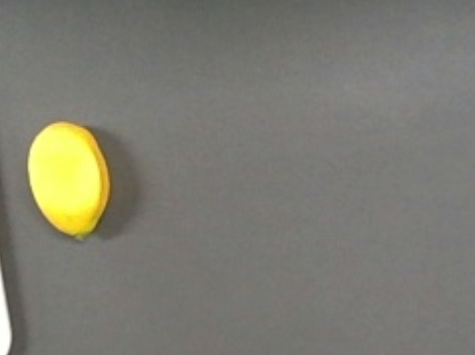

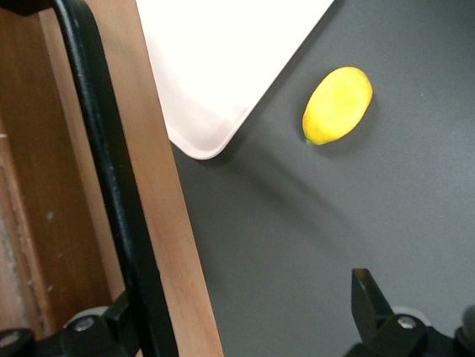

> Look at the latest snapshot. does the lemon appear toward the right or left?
right
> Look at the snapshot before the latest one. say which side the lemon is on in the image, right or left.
left
